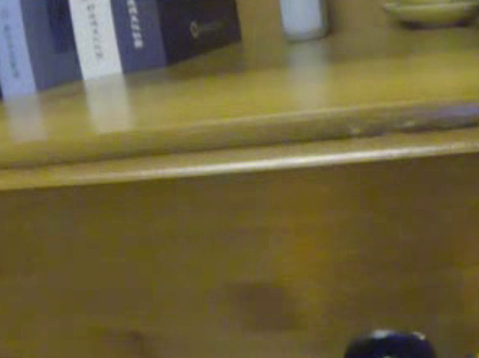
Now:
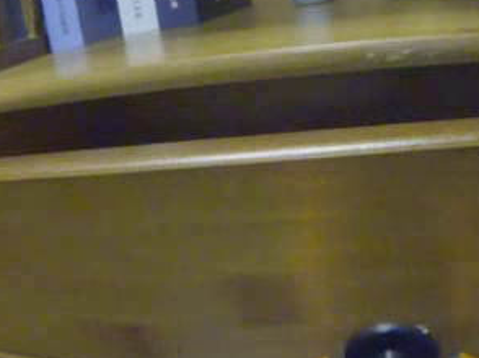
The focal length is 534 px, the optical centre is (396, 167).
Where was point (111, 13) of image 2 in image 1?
[69, 53]
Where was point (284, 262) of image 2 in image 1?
moved
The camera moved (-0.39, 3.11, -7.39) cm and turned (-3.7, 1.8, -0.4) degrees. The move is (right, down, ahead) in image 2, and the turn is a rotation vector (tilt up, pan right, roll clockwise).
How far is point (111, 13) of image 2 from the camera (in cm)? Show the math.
Same point in image 1: (69, 53)
Lens distortion: too large to triangulate
Depth ≈ 38.3 cm
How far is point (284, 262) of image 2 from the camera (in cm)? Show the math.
Same point in image 1: it moved, so can't triangulate
Depth ≈ 13.5 cm
